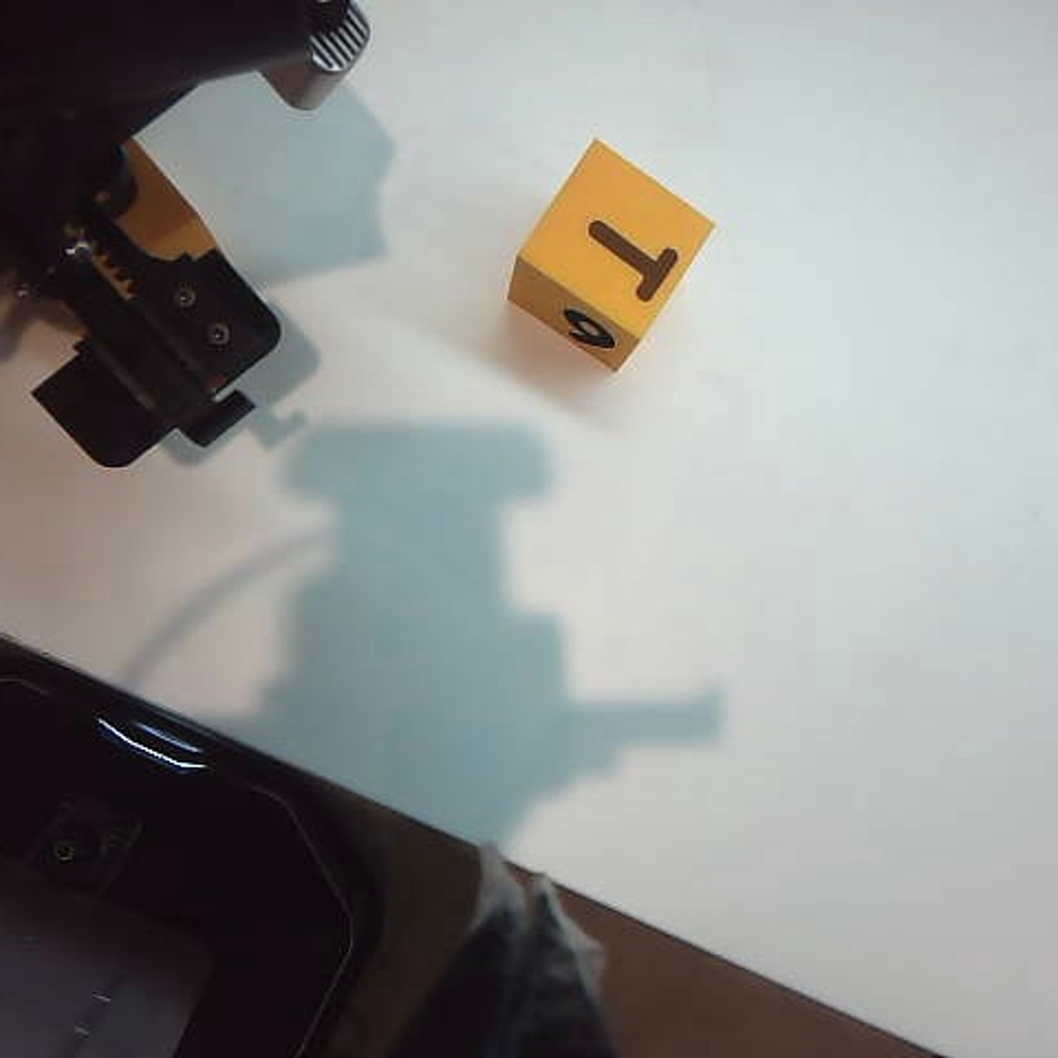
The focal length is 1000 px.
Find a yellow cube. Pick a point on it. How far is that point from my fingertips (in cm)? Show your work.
Where the fingertips would meet: at (523, 915), depth: about 9.6 cm
Yellow cube: at (616, 241), depth: about 34.2 cm
Ahead = object depth - fingertip depth = 34.2 - 9.6 = 24.6 cm
Right of the fingertips: about 0.9 cm
Down from the fingertips: about -13.4 cm
Total distance = sqrt(ahead^2 + right^2 + down^2) = sqrt(24.6^2 + 0.9^2 + (-13.4)^2) = 28.0 cm
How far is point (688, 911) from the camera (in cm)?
38.2
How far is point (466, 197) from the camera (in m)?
0.385
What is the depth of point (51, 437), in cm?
35.4
